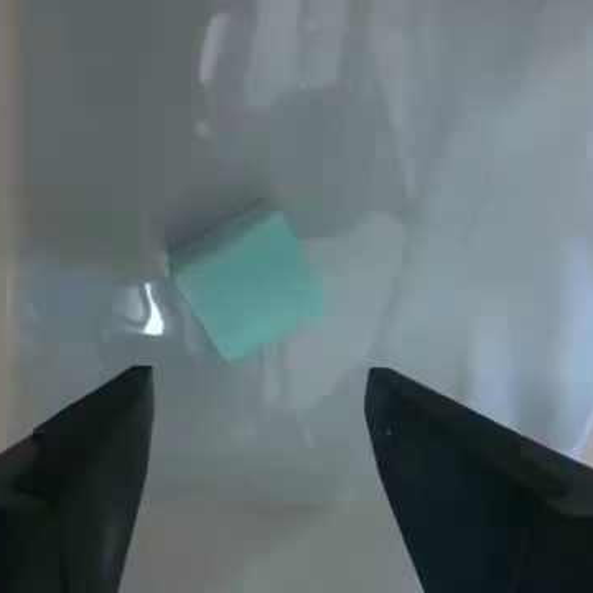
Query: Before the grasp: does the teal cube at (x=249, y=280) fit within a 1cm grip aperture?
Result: No
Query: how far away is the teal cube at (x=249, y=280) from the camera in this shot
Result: 128mm
